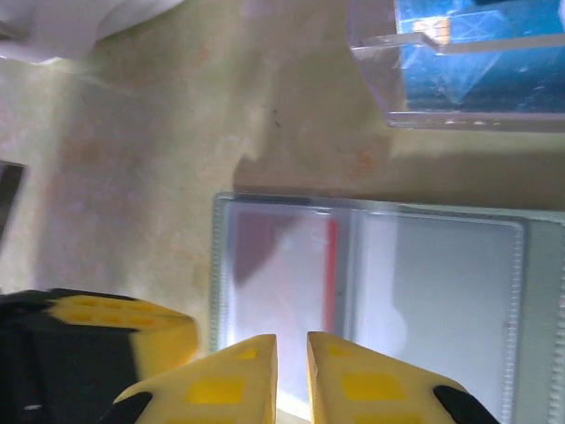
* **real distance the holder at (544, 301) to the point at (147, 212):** 0.220 meters
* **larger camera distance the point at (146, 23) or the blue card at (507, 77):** the point at (146, 23)
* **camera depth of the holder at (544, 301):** 0.116 meters
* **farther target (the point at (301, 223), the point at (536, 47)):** the point at (301, 223)
